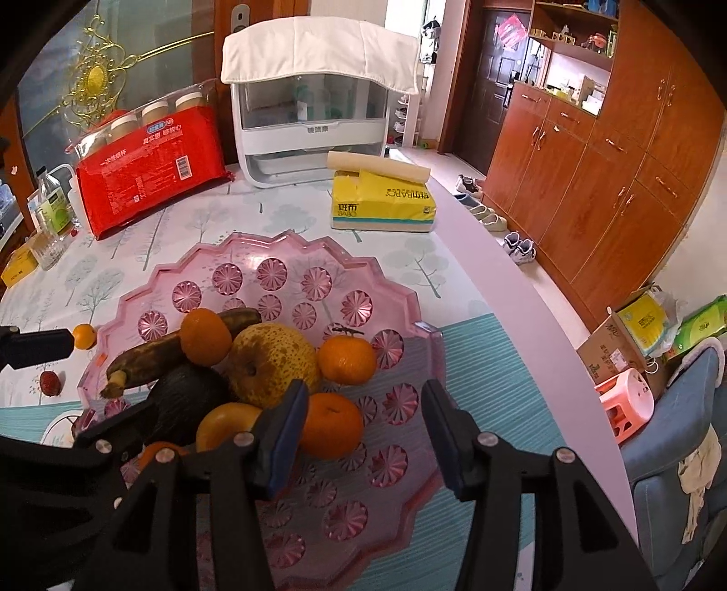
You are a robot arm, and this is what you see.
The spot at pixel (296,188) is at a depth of 0.42m.
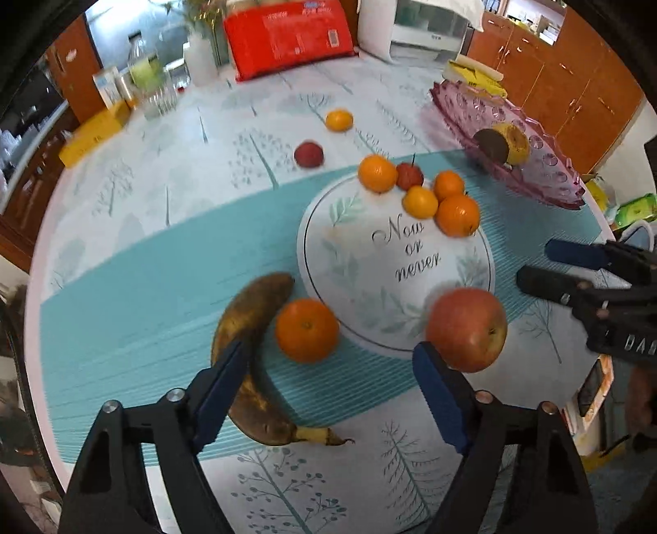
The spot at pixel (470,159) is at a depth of 0.29m.
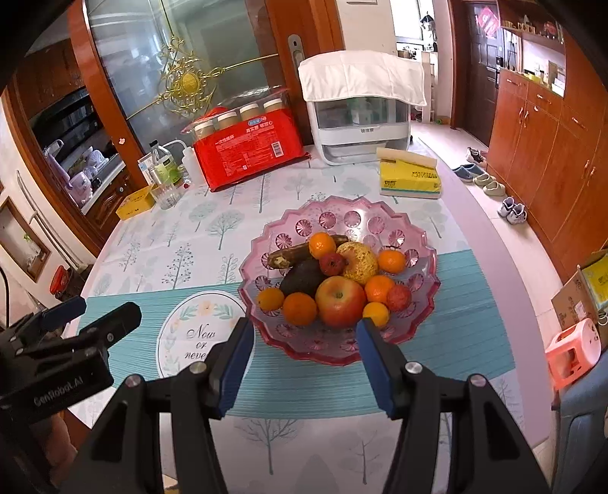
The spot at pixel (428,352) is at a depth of 0.27m.
